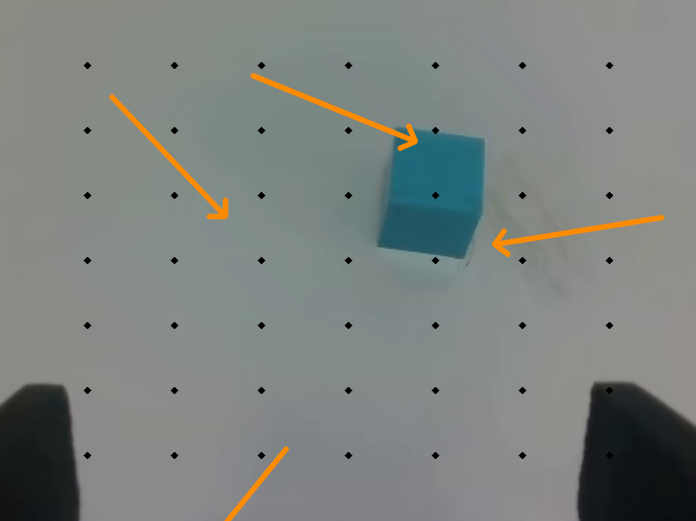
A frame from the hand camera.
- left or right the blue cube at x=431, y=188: right
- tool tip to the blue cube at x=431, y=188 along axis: 23.2 centimetres
